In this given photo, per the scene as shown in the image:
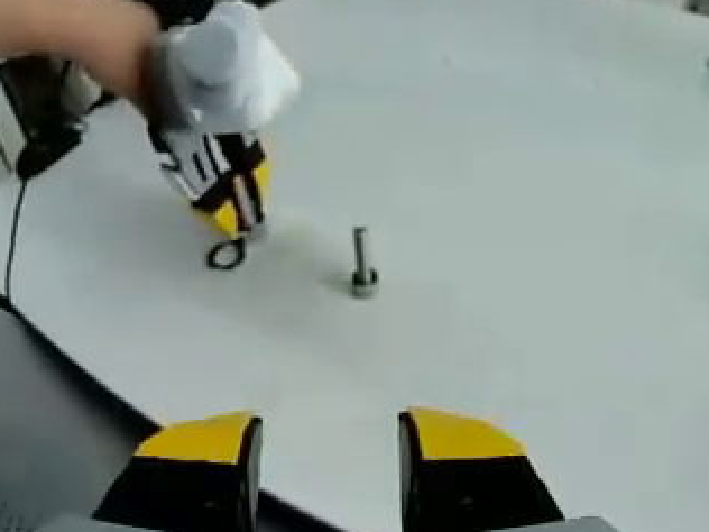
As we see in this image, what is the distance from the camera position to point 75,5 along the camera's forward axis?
21.1 cm

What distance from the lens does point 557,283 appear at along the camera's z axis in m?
0.344

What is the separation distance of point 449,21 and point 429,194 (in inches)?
20.10

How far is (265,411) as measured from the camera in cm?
29.5

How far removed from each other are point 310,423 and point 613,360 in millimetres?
208

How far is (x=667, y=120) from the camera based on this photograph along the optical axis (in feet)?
1.610

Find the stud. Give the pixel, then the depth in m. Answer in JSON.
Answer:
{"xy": [362, 261], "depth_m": 0.341}

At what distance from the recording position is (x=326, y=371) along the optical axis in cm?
31.3

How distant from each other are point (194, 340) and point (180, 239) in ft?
0.396

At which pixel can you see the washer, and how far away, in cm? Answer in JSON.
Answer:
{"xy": [227, 257], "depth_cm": 39.5}

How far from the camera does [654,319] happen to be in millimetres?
307

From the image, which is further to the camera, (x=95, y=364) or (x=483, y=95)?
(x=483, y=95)

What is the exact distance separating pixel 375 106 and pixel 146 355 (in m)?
0.394

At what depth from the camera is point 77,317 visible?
358mm

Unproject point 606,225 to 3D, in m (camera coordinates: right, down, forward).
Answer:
(0.225, -0.029, 0.379)

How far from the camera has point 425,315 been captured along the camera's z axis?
33.9 centimetres

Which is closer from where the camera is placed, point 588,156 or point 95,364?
point 95,364

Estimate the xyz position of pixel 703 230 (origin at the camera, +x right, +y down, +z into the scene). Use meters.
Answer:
(0.331, -0.021, 0.359)

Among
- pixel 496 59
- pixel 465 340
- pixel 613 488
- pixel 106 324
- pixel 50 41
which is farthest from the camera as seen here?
pixel 496 59

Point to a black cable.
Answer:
(14, 236)
